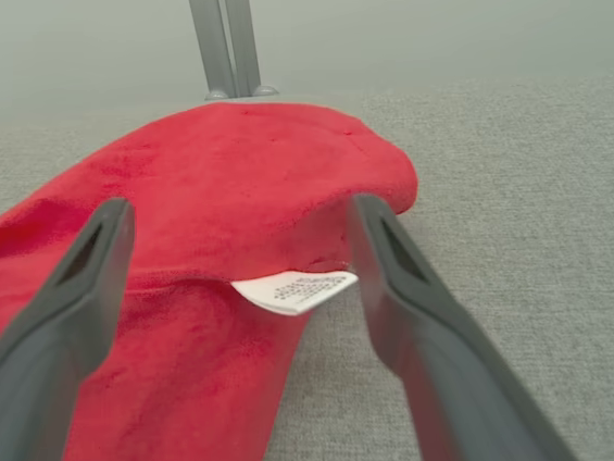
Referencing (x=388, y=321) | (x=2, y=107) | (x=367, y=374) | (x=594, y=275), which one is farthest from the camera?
(x=2, y=107)

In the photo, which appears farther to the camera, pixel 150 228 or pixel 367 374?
pixel 367 374

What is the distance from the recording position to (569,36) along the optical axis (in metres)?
0.67

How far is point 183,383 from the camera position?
166mm

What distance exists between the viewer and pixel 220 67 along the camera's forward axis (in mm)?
714

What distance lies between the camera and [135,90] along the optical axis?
0.73 metres

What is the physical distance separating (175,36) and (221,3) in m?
0.08

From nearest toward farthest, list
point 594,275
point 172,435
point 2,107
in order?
point 172,435 < point 594,275 < point 2,107

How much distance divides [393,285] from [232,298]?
10.1cm

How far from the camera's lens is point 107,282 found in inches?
3.41

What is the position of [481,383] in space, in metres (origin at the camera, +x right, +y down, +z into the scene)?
(0.022, 0.019, 0.075)

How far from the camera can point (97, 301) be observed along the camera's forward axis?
0.270 feet

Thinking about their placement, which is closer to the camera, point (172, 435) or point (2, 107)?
point (172, 435)

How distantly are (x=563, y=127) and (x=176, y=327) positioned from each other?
27.5 centimetres

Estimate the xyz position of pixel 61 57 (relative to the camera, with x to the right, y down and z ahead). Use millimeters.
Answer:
(-347, -245, 700)

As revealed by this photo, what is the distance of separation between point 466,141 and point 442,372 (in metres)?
0.28

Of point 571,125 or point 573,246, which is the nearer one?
point 573,246

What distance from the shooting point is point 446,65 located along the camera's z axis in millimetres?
698

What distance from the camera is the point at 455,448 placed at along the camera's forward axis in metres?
0.07

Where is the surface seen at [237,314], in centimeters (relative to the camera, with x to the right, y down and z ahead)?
(-2.3, 2.8, 18.1)

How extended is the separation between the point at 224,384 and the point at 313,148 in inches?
3.82

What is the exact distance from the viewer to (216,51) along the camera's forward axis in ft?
2.29

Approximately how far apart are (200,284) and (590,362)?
0.14 meters
